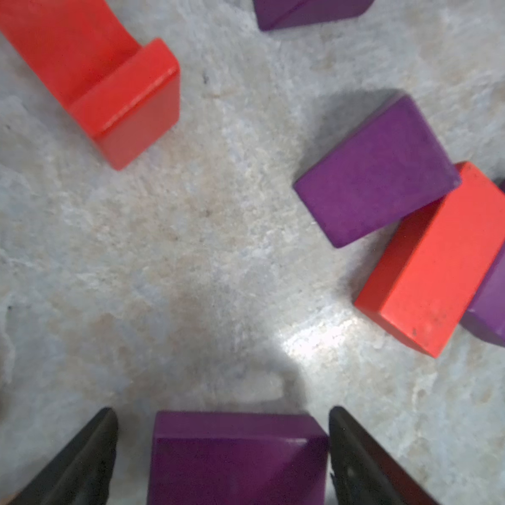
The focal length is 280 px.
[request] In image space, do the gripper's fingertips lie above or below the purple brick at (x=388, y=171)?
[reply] Below.
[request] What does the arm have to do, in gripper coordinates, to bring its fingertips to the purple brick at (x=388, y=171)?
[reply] Right by 50 millimetres, up by 71 millimetres, forward by 26 millimetres.
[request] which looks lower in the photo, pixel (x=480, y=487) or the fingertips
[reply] Pixel (x=480, y=487).
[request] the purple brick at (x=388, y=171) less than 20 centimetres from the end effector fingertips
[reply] Yes.
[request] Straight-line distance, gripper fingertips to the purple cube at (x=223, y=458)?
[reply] 11 millimetres.
